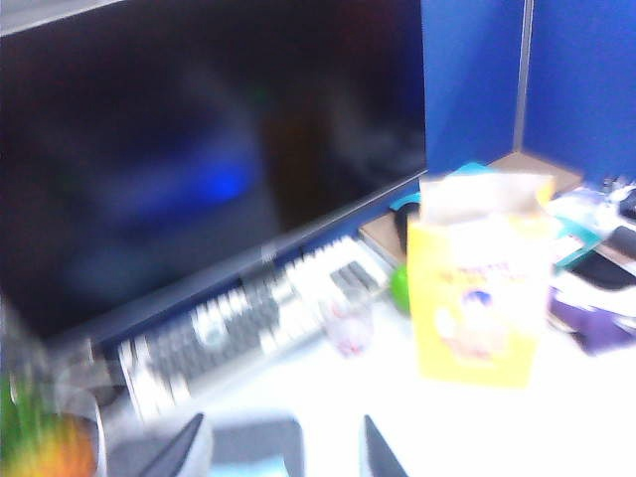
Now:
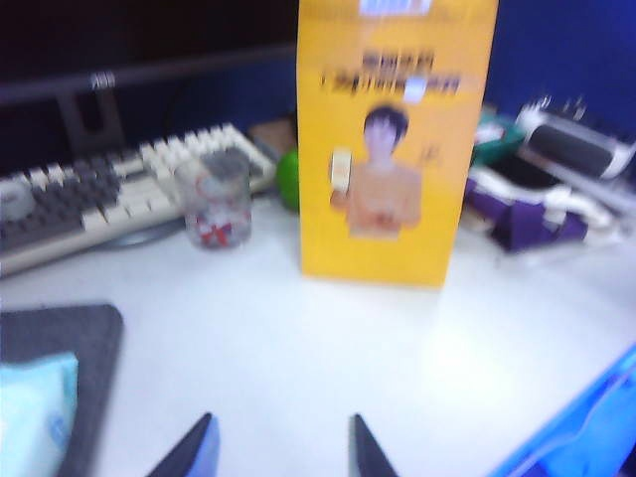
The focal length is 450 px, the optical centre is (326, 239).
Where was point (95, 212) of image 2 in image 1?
[268, 336]
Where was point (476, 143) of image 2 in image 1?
[557, 260]
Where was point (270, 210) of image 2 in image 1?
[387, 313]
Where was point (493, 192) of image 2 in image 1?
[572, 300]
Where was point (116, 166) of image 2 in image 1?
[274, 293]
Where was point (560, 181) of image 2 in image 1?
out of view
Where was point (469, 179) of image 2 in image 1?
[551, 290]
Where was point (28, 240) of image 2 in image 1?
[230, 365]
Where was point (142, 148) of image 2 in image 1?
[288, 271]
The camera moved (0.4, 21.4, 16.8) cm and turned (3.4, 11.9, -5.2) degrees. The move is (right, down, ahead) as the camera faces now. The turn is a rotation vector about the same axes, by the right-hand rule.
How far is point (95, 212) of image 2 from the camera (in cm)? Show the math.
In image 1: (268, 336)
Lens distortion: small
Corrected for the turn = (268, 336) rotated by (-3.4, -11.9, 5.2) degrees = (157, 360)
Disparity in y = 360 - 212 = 148 px
Pixels from centre = 360 - 239 = 121 px
Depth = (focal length · move down - pixels from centre · move ahead) / disparity = (450 · 21.4 - 121 · 16.8) / 148 = (9630 - 2032.8) / 148 = 7597.2 / 148 = 51.3 cm
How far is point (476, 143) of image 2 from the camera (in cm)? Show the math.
In image 1: (557, 260)
Lens distortion: small
Corrected for the turn = (557, 260) rotated by (-3.4, -11.9, 5.2) degrees = (446, 300)
Disparity in y = 300 - 143 = 157 px
Pixels from centre = 300 - 239 = 61 px
Depth = (focal length · move down - pixels from centre · move ahead) / disparity = (450 · 21.4 - 61 · 16.8) / 157 = (9630 - 1024.8) / 157 = 8605.2 / 157 = 54.8 cm
